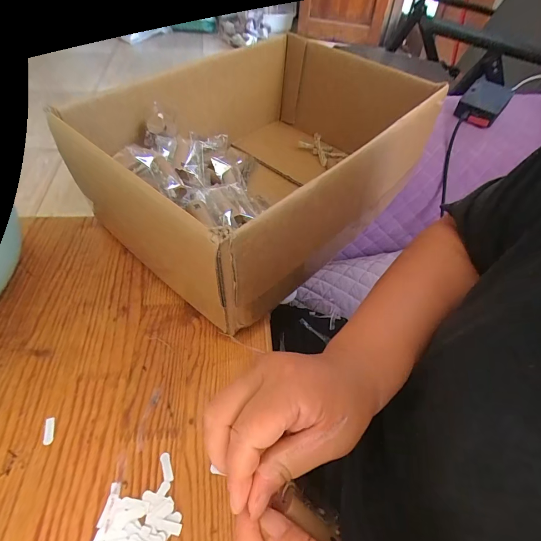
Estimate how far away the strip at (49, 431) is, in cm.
29.0
